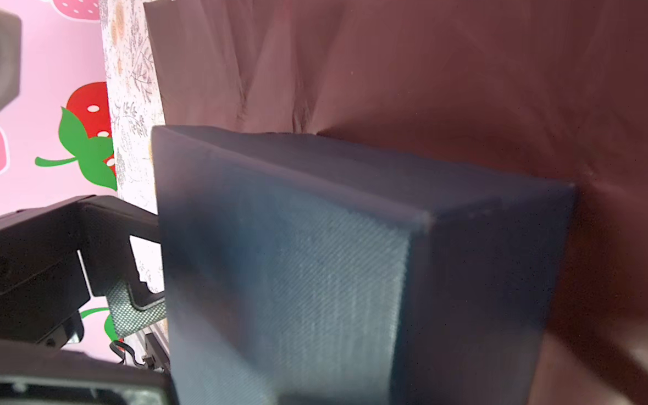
The depth of the spot at column 298, row 195 is 0.077 meters.
The distance from the camera to the spot at column 137, row 228 is 0.182 meters.
From the lens, the spot at column 178, row 278 is about 0.149 meters away.
